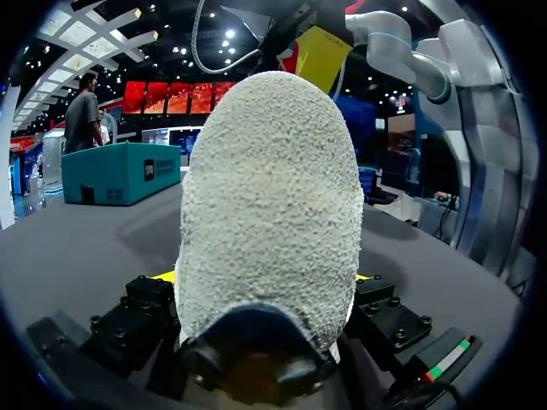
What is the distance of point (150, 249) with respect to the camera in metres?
0.175

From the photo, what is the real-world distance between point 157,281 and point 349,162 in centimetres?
9.3

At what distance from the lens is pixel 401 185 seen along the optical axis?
3.691 m

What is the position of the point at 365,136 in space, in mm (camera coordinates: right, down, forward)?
(1648, -1153, 2586)

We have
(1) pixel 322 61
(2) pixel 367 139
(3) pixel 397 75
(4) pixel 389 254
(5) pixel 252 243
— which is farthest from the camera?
(2) pixel 367 139

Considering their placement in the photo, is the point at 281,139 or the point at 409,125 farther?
the point at 409,125

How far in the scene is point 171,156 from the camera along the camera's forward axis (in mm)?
540

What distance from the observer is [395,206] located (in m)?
1.761

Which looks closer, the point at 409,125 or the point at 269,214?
the point at 269,214

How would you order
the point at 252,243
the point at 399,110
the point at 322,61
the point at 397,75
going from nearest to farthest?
the point at 252,243 → the point at 322,61 → the point at 397,75 → the point at 399,110

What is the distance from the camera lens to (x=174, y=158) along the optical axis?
1.871 feet

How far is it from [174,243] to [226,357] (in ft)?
0.634

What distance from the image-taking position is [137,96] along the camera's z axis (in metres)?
3.861

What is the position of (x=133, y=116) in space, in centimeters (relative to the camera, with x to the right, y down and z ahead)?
(-424.3, -278.4, 405.0)

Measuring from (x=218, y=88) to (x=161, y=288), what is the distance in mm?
6072

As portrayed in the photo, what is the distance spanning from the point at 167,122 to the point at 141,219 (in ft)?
18.756

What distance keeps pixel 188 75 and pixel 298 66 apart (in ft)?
20.560

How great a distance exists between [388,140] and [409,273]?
5.345m

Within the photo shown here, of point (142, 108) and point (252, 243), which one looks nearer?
point (252, 243)

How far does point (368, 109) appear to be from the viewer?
2433 mm

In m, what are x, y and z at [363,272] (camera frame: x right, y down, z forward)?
(0.100, 0.071, 0.161)

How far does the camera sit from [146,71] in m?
3.454

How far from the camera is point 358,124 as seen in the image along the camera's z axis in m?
2.493
